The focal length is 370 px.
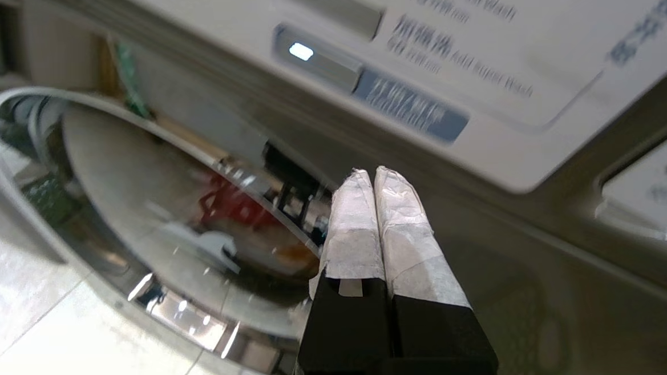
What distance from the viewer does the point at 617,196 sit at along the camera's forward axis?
0.111m

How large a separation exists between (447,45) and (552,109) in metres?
0.035

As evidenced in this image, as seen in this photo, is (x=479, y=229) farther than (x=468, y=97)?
Yes

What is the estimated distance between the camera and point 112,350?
0.824 m

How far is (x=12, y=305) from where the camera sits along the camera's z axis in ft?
2.757

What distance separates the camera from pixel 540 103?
0.103m

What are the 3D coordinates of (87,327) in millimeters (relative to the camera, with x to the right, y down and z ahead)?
(-555, 317, 841)

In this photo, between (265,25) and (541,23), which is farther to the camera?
(265,25)

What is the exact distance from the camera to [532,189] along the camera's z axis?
0.389ft

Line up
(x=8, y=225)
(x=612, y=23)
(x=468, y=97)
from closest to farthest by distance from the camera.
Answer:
(x=612, y=23) < (x=468, y=97) < (x=8, y=225)

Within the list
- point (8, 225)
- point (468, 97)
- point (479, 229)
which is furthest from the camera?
point (8, 225)

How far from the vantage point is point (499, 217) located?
13.3 centimetres

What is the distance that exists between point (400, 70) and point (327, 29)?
25 millimetres

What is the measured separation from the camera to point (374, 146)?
0.132 meters

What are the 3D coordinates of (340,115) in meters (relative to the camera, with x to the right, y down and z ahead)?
(0.002, -0.025, 0.128)

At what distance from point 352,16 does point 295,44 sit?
0.021 meters

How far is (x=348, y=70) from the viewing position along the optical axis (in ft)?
0.383

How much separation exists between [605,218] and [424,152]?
62 mm

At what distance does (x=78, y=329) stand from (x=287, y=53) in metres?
0.975

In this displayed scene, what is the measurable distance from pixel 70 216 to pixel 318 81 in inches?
18.51

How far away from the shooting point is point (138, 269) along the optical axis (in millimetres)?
523

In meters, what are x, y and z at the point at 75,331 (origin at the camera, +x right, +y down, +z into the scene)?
(-0.575, 0.321, 0.832)

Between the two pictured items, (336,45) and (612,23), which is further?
(336,45)
